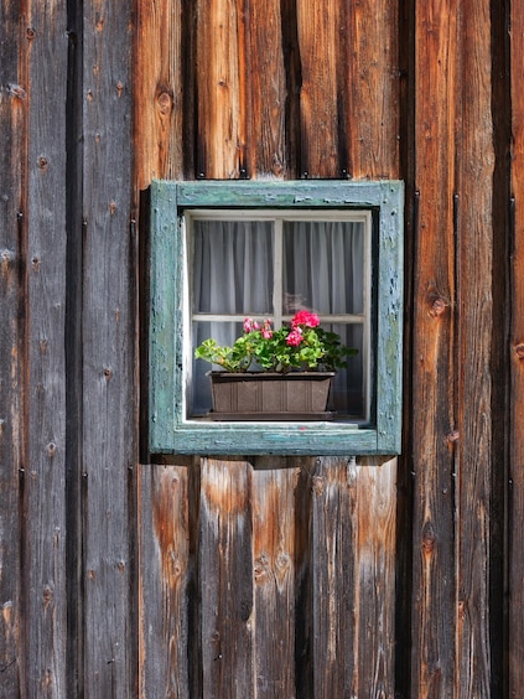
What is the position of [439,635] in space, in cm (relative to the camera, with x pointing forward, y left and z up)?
(297, -67, -108)

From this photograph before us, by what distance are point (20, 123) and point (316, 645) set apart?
7.51ft

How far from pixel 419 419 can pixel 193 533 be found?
0.96 metres

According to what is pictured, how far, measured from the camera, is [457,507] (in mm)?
2969

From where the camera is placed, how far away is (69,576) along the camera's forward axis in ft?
9.89

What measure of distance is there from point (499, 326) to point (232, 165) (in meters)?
1.20

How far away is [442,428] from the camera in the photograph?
117 inches

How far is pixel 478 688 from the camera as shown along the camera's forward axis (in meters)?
3.01

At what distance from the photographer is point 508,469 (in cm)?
299

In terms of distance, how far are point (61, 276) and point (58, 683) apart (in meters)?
1.56

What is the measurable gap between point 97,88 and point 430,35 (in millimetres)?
1289

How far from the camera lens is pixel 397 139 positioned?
2978mm

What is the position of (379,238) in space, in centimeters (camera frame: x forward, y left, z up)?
(294, -45, 42)

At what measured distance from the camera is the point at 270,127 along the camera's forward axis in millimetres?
2972

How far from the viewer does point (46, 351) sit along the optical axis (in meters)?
2.99

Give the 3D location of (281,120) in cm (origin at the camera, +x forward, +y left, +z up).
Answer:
(298, -8, 88)

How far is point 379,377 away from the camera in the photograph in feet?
9.64

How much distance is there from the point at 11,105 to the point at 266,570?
2.03 m
